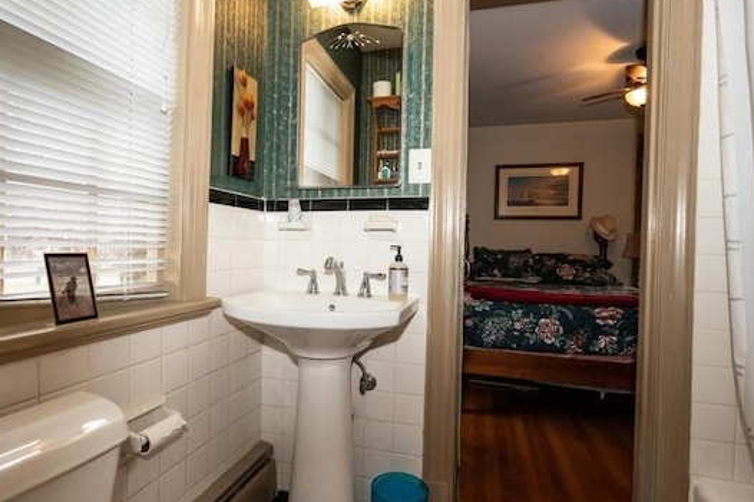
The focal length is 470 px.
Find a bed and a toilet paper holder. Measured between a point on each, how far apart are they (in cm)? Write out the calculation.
Bed: at (549, 320), depth ≈ 235.5 cm
Toilet paper holder: at (152, 428), depth ≈ 106.8 cm
Difference in the image plane ≈ 142.8 cm
Depth difference = 235.5 - 106.8 = 128.7 cm
Distance = √(difference in the image plane² + depth difference²) = √(142.8² + 128.7²) = 192.2 cm
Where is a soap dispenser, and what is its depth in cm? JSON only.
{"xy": [397, 277], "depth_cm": 141.8}
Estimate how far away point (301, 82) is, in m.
1.588
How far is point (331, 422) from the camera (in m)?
1.293
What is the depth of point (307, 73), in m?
1.589
